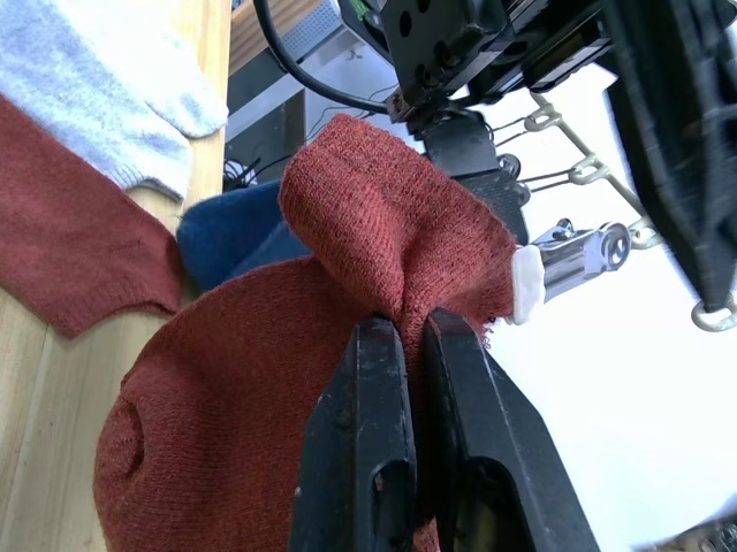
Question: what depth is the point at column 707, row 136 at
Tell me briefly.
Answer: The point at column 707, row 136 sits 8.2 centimetres from the camera.

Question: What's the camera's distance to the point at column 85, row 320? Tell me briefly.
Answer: The z-distance from the camera to the point at column 85, row 320 is 22.6 centimetres.

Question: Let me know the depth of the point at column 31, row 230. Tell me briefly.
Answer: The point at column 31, row 230 is at a depth of 22.1 centimetres.

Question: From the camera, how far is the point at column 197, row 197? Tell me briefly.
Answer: The camera sees the point at column 197, row 197 at a depth of 33.0 centimetres.

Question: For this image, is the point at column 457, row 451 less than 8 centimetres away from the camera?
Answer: yes

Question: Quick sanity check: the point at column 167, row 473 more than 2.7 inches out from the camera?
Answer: yes

